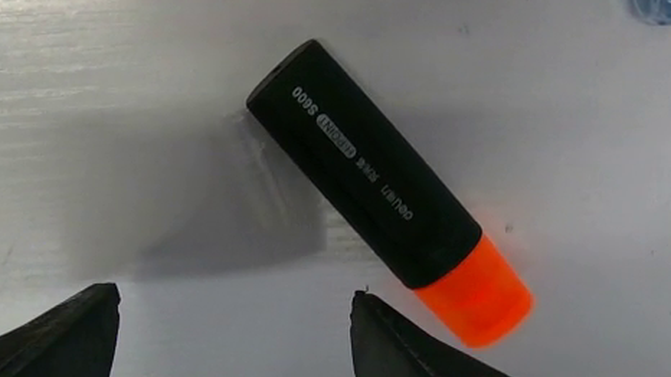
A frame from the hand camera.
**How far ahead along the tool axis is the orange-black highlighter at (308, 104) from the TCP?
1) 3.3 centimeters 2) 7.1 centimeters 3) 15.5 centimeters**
1

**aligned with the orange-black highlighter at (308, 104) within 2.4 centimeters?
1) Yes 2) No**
2

